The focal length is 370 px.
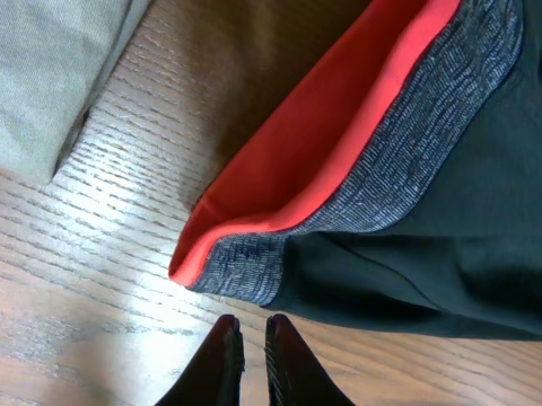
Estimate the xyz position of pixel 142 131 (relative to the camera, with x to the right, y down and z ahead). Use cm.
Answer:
(-5.3, -2.9, 14.8)

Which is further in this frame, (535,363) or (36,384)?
(535,363)

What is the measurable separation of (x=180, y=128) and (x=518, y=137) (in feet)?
0.514

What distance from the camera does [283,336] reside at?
7.8 cm

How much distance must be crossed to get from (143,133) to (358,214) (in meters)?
0.091

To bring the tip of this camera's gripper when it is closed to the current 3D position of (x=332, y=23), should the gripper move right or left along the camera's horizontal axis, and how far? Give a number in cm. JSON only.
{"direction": "right", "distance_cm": 2.9}

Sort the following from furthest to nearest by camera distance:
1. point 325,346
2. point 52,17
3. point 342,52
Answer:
1. point 325,346
2. point 342,52
3. point 52,17

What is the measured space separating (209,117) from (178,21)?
37mm

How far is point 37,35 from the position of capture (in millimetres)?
100

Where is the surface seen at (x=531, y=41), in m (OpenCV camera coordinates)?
(0.108, -0.067, 0.155)

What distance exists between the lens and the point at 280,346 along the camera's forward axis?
0.074 metres

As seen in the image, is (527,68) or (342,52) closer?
(342,52)

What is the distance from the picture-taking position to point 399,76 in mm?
120

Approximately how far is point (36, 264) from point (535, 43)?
239mm

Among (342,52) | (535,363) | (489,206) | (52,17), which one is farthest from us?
(535,363)

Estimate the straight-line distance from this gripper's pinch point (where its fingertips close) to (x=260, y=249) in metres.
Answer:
0.060

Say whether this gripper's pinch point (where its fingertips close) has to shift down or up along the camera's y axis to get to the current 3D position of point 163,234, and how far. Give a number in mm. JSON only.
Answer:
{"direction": "up", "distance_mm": 19}

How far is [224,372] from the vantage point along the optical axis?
66mm

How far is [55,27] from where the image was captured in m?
0.101

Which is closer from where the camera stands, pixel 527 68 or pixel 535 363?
pixel 527 68

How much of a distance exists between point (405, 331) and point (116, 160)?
0.594ft

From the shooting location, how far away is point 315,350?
21.8 cm

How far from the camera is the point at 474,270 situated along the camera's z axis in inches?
8.04

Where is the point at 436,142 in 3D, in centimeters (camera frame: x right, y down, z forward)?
(6.3, -2.3, 14.2)

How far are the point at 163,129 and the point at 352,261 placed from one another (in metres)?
0.111

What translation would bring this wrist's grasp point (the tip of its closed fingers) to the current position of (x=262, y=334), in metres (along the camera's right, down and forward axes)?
(0.000, 0.040, 0.111)

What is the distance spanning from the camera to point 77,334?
0.600 ft
